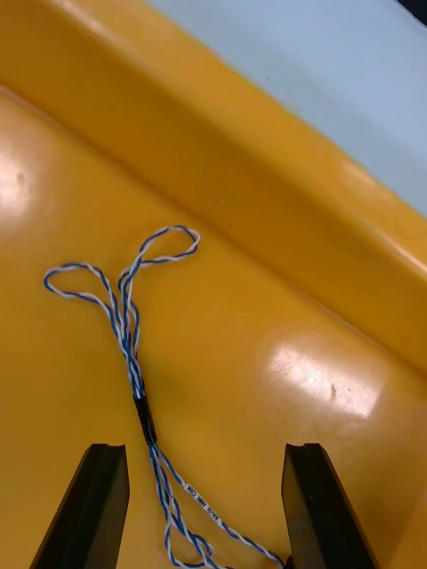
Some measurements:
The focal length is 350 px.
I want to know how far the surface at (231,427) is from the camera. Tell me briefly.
That's 5.9 inches.
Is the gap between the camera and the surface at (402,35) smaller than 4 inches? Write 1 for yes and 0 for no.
0
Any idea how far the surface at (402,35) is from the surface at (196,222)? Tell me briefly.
Looks like 5.9 inches.
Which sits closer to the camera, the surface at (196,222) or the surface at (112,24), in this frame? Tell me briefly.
It's the surface at (112,24).
